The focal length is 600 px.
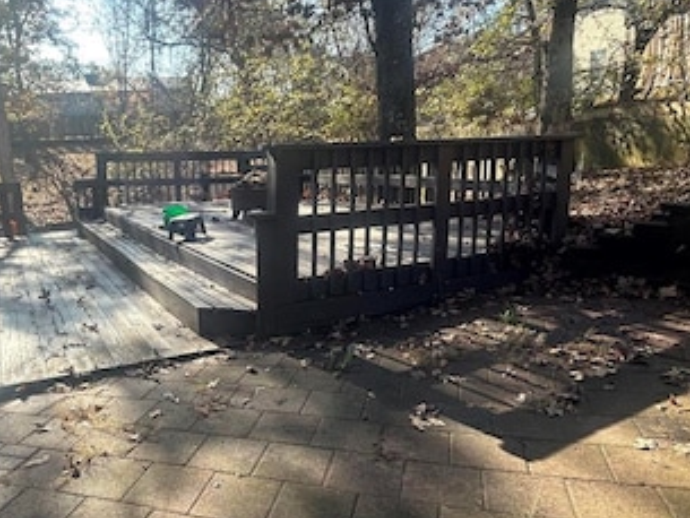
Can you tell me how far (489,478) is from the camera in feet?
8.90

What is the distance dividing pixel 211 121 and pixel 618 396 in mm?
15775

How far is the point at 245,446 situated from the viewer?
2927 millimetres

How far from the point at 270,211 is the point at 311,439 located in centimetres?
183

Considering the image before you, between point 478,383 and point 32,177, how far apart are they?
2030cm

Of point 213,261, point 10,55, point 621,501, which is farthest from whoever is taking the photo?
point 10,55

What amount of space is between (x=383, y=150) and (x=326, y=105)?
1001 centimetres

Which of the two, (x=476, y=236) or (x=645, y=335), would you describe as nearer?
(x=645, y=335)

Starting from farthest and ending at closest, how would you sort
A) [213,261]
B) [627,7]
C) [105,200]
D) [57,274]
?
[627,7] → [105,200] → [57,274] → [213,261]

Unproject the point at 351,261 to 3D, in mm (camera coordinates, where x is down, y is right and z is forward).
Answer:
(31, 9, 4896)

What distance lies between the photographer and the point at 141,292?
586cm

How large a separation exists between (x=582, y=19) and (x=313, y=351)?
51.4ft

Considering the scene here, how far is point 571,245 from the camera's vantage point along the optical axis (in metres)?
6.11

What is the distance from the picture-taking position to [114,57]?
71.8 feet

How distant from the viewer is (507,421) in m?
3.27

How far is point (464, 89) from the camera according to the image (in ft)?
47.6

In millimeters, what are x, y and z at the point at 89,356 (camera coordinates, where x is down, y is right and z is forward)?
(693, -1823, 3999)

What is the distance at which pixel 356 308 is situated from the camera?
487cm

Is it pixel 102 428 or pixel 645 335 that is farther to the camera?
pixel 645 335

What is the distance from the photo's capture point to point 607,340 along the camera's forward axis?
4.51 metres

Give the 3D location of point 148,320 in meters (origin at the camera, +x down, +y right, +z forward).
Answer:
(0.53, -1.70, 4.93)

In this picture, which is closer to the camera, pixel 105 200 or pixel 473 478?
pixel 473 478

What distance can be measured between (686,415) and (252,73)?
14.2m
